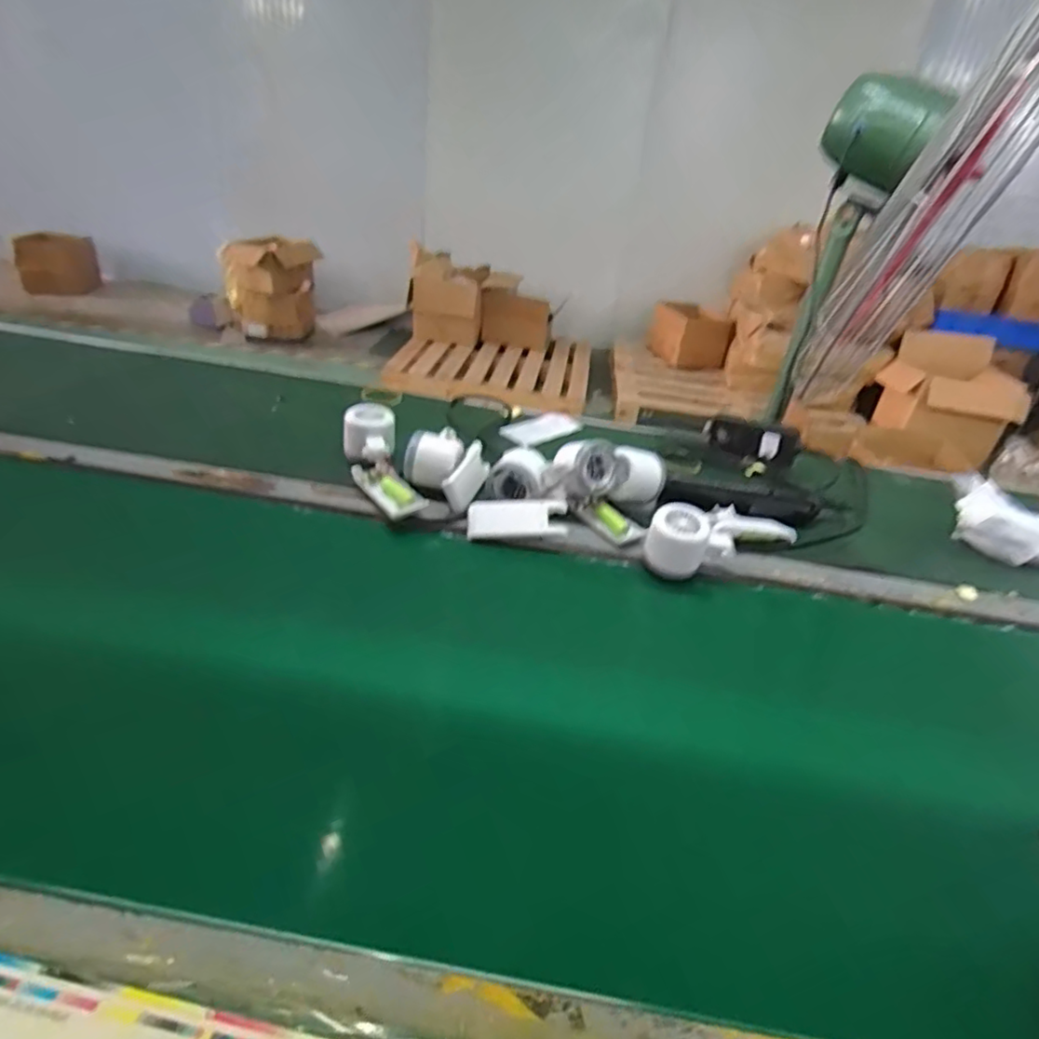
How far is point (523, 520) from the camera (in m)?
0.66
